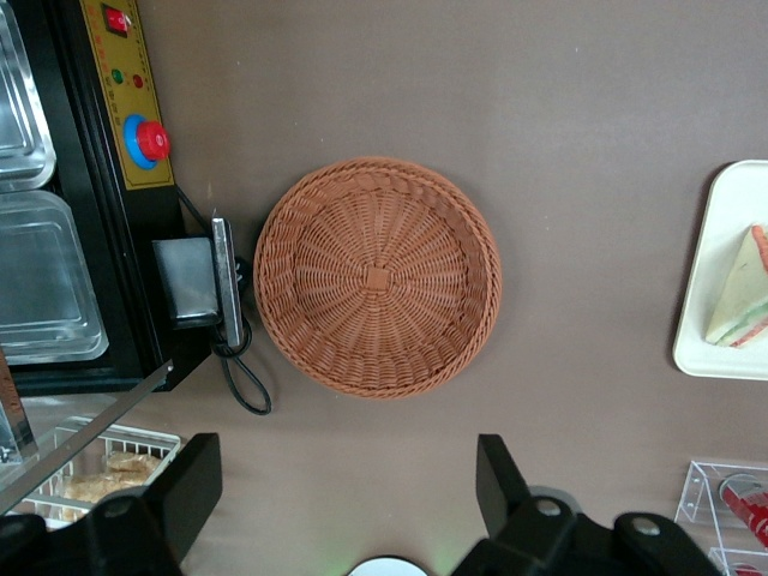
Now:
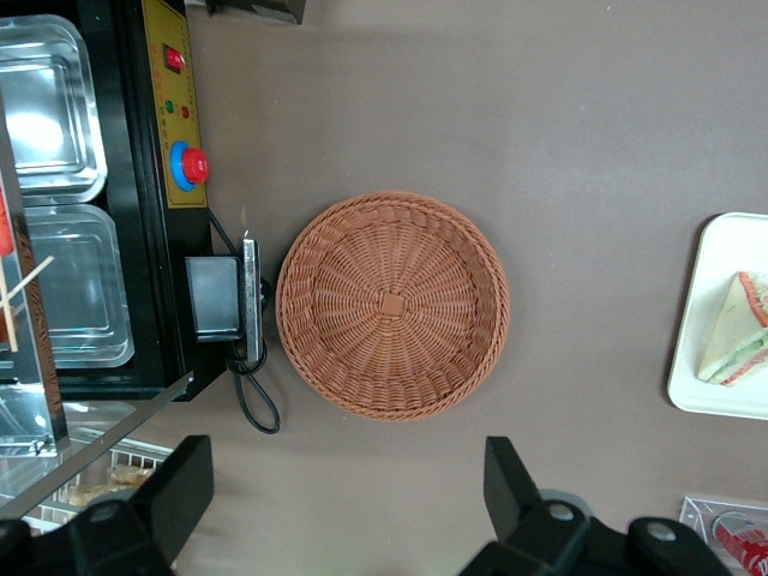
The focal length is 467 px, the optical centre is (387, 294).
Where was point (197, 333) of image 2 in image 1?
[173, 319]
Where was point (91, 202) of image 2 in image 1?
[44, 187]
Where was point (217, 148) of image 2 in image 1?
[180, 119]
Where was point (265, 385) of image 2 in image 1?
[253, 367]
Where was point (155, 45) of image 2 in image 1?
[91, 5]
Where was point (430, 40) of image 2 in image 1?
out of view
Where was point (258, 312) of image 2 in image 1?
[235, 295]
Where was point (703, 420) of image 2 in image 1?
[711, 384]
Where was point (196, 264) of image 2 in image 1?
[166, 247]
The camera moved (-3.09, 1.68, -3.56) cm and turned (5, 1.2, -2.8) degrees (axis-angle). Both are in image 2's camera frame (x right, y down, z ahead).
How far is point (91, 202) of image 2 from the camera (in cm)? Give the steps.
Match in image 1: (44, 187)
Lens distortion: small
Without the rotation = (44, 187) rotated by (-5, -1.2, 2.8) degrees = (40, 211)
Parallax in x = 40 − 91 = -51 px
Pixels from centre = 40 − 387 = -347 px
Depth = (focal length × move right − pixels from centre × move ahead) / parallax = (467 × (-3.09) − (-347) × (-3.56)) / (-51) = (-1443.03 − 1235.32) / (-51) = -2678.35 / (-51) = 52.5 cm
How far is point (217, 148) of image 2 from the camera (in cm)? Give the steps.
Match in image 1: (180, 119)
Lens distortion: small
Without the rotation = (180, 119) rotated by (-5, -1.2, 2.8) degrees = (182, 153)
Parallax in x = 182 − 217 = -35 px
Pixels from centre = 182 − 387 = -205 px
Depth = (focal length × move right − pixels from centre × move ahead) / parallax = (467 × (-3.09) − (-205) × (-3.56)) / (-35) = (-1443.03 − 729.8) / (-35) = -2172.83 / (-35) = 62.1 cm
